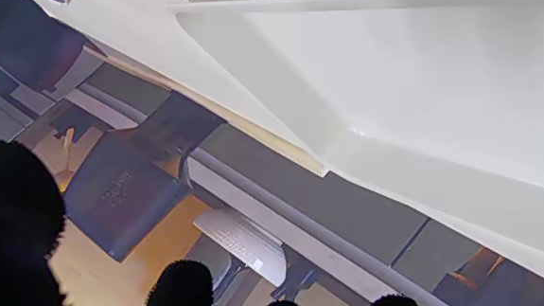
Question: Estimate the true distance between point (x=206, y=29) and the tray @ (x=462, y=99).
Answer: Roughly 17.8 cm.

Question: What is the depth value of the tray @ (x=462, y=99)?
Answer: It's about 30.0 cm away.

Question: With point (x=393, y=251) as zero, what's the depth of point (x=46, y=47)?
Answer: Close to 40.4 cm.

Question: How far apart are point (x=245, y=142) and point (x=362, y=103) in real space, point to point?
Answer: It comes to 32.3 cm.

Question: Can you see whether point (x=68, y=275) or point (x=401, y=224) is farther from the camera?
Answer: Point (x=68, y=275) is deeper.

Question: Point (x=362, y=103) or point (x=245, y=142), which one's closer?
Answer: That would be point (x=362, y=103).

